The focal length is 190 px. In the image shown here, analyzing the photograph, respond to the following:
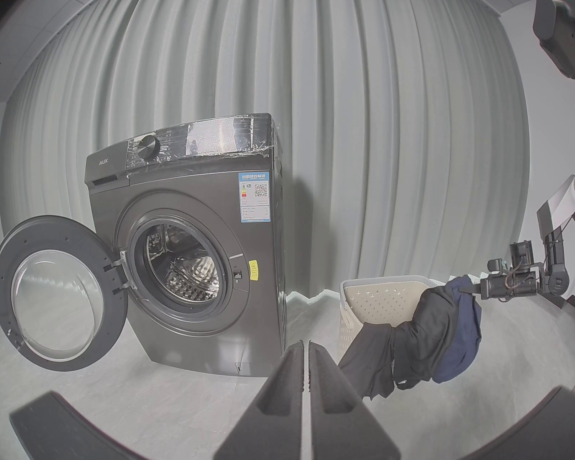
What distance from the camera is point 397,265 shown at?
105.1 centimetres

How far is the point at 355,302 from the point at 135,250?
77.1cm

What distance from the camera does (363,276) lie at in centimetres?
109.1

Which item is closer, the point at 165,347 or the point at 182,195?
the point at 182,195

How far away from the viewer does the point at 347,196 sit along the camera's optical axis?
0.961m

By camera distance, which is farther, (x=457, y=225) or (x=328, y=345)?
(x=457, y=225)

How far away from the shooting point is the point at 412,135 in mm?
859

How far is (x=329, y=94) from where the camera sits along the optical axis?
2.747 ft

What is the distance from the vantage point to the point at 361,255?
3.535 ft

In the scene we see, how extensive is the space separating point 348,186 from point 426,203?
0.550 m

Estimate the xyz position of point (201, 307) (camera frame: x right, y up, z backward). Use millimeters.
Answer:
(-280, -241, -532)

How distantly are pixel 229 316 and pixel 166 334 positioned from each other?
287 mm

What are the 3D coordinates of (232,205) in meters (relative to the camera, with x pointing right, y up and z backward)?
(-0.126, 0.056, -0.413)

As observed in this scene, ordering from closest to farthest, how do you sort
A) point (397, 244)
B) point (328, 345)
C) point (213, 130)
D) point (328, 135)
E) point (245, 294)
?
point (213, 130)
point (245, 294)
point (328, 345)
point (328, 135)
point (397, 244)

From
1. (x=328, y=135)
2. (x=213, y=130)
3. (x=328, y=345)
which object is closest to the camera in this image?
(x=213, y=130)

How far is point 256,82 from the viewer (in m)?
0.827

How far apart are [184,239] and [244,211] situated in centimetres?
51.7

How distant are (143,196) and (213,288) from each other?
0.428 metres

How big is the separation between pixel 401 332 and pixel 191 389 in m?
0.764

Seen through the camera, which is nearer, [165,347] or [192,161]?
[192,161]

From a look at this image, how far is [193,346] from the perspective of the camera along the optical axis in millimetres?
536

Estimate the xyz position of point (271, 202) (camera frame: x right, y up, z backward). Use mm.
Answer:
(-35, 61, -413)

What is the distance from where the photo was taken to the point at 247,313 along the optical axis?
1.603 feet
